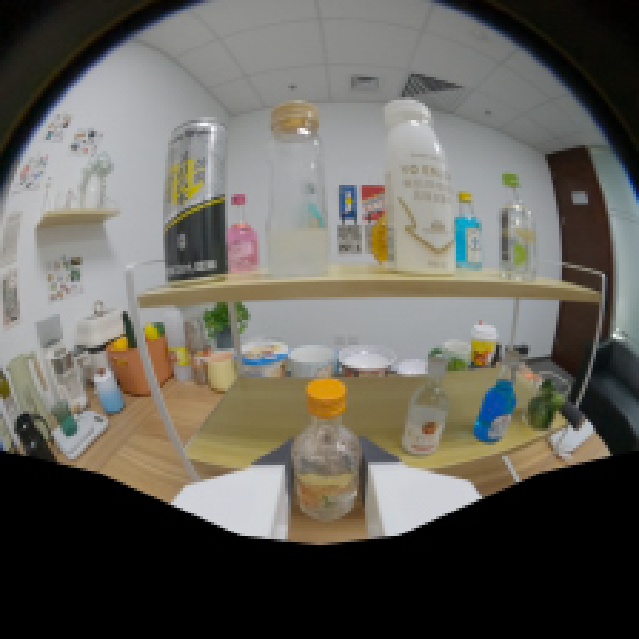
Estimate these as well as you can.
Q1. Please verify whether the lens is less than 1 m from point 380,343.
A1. no

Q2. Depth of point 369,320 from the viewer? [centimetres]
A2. 203.4 cm

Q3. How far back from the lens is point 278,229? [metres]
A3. 0.161 m

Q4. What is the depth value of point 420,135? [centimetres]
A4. 13.0 cm

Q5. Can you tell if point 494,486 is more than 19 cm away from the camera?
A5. yes

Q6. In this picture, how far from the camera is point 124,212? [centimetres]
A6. 77.6 cm

